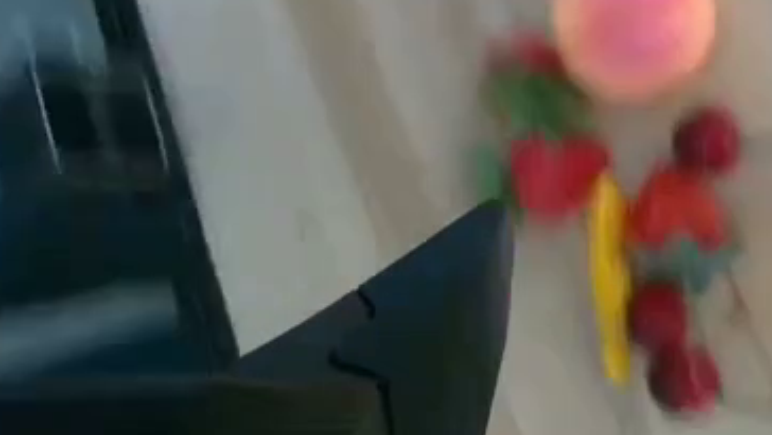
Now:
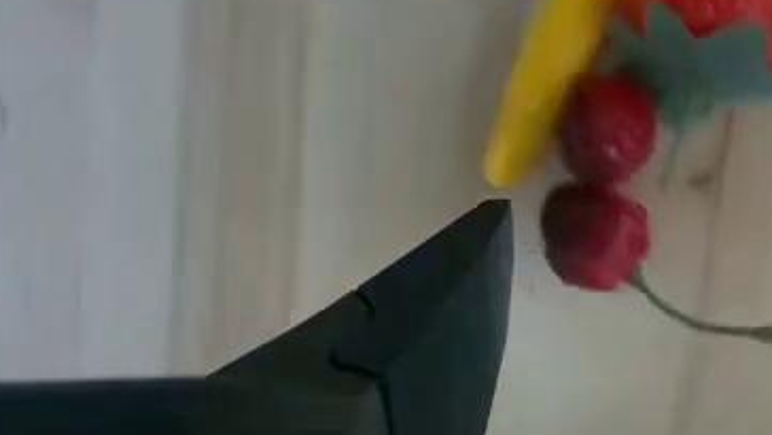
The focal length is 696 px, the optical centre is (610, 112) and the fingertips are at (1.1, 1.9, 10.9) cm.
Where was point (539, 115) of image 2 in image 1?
[618, 329]
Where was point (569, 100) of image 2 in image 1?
[628, 313]
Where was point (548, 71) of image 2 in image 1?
[612, 303]
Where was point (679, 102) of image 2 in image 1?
[691, 279]
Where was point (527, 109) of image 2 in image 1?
[612, 329]
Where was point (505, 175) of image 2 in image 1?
[619, 370]
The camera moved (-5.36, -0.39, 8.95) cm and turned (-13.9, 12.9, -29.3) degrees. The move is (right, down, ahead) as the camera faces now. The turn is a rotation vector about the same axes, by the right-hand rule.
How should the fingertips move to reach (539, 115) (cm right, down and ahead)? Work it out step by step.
In image 1: (618, 329)
Lens distortion: small
Corrected for the turn = (618, 329) rotated by (13.9, -12.9, 29.3) degrees = (402, 102)
Parallax in x = 402 - 539 = -137 px
Pixels from centre = 402 - 610 = -208 px
Depth = (focal length * move right - pixels from centre * move ahead) / parallax = (696 * (-5.36) - (-208) * 8.95) / (-137) = (-3730.56 - (-1861.6)) / (-137) = -1868.96 / (-137) = 13.6 cm
Right of the camera = (x - centre x) * depth / focal length = (539 - 610) * 13.6 / 696 = -1.4 cm
Down from the camera = (y - centre y) * depth / focal length = (115 - 112) * 13.6 / 696 = 0.1 cm
From the fingertips = (right, down, depth) - fingertips = (-1.4, 0.1, 13.6) - (1.1, 1.9, 10.9) = (-2.5, -1.8, 2.7) cm
Between the fingers? no
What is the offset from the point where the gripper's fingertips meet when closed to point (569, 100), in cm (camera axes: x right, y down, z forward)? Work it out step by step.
In image 1: (628, 313)
Lens distortion: small
Corrected for the turn = (628, 313) rotated by (13.9, -12.9, 29.3) degrees = (419, 93)
Parallax in x = 419 - 569 = -150 px
Pixels from centre = 419 - 610 = -191 px
Depth = (focal length * move right - pixels from centre * move ahead) / parallax = (696 * (-5.36) - (-191) * 8.95) / (-150) = (-3730.56 - (-1709.45)) / (-150) = -2021.11 / (-150) = 13.5 cm
Right of the camera = (x - centre x) * depth / focal length = (569 - 610) * 13.5 / 696 = -0.8 cm
Down from the camera = (y - centre y) * depth / focal length = (100 - 112) * 13.5 / 696 = -0.2 cm
From the fingertips = (right, down, depth) - fingertips = (-0.8, -0.2, 13.5) - (1.1, 1.9, 10.9) = (-1.9, -2.1, 2.6) cm
Between the fingers? no
